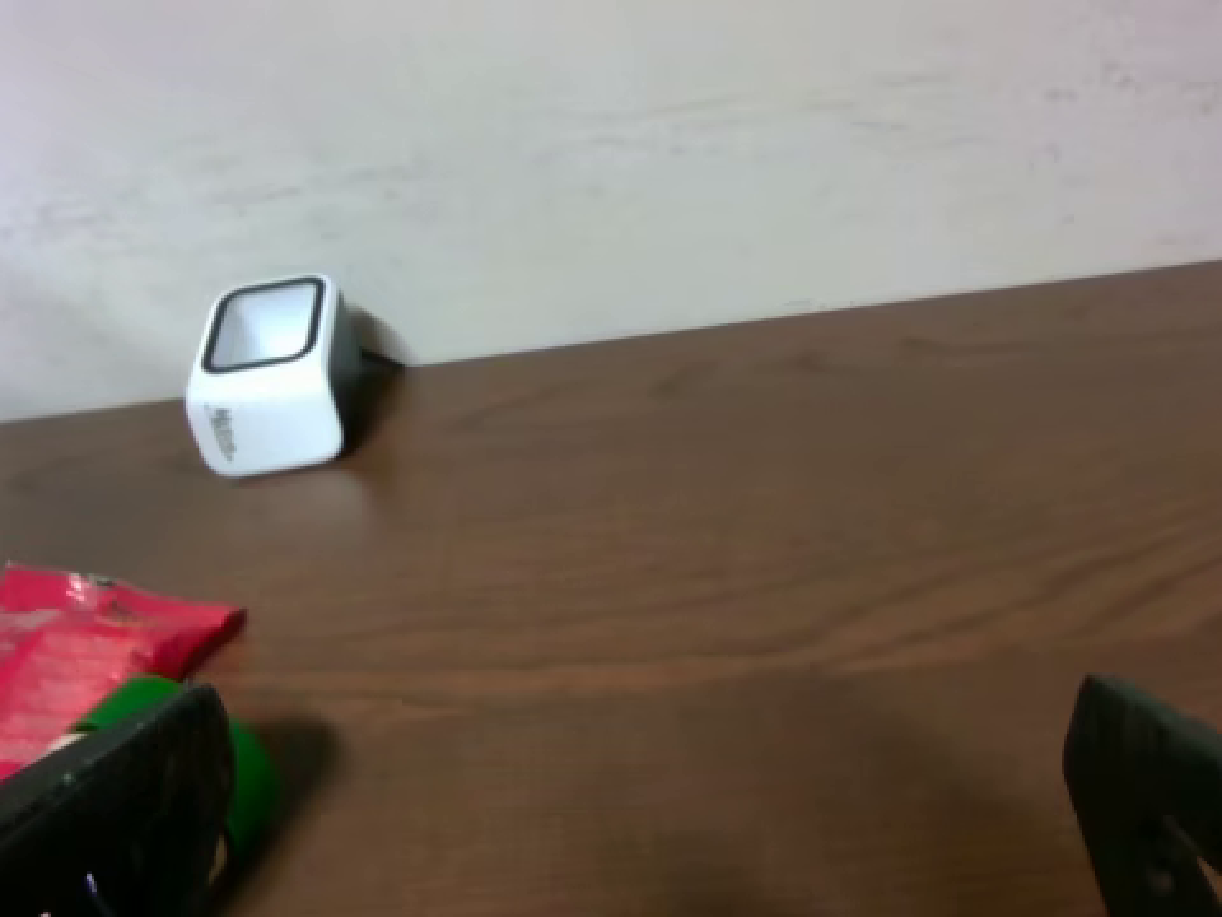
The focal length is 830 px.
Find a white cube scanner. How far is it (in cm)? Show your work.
Location: (276, 360)
Opposite edges: (188, 390), (356, 362)
Span in pixels = √((356 - 188)² + (390 - 362)²) = 170 px
Real span ≈ 10.0 cm
Distance from the camera = focal length · real span / span in pixels = 830 · 10.0 / 170 = 48.8 cm
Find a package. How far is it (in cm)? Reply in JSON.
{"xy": [72, 632], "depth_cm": 34.1}
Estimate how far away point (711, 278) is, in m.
0.59
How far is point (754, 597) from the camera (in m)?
0.35
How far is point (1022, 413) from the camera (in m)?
0.45
